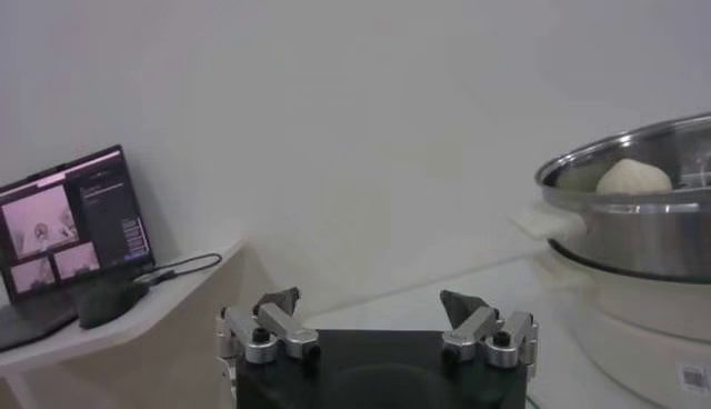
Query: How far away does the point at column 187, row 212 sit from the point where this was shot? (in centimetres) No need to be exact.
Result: The camera is 76 centimetres from the point at column 187, row 212.
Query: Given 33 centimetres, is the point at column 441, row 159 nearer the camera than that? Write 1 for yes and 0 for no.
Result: 0
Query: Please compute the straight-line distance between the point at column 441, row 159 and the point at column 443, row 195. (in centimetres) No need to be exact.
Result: ~7 centimetres
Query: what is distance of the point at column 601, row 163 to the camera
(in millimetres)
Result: 467 millimetres.
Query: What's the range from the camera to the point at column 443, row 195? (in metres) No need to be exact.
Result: Approximately 0.70 metres.
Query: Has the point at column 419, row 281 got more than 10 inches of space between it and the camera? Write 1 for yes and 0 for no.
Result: 1
